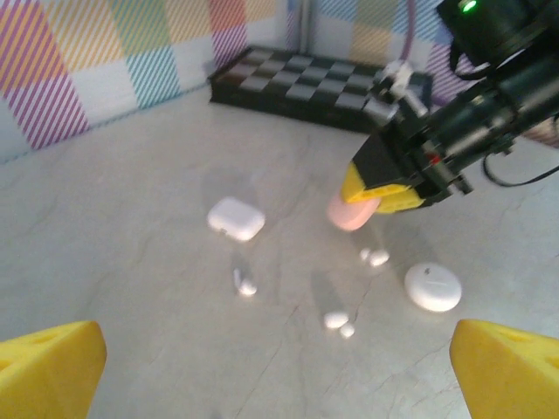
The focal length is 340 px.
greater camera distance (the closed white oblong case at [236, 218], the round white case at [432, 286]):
closed white oblong case
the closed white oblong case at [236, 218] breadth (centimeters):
5.8
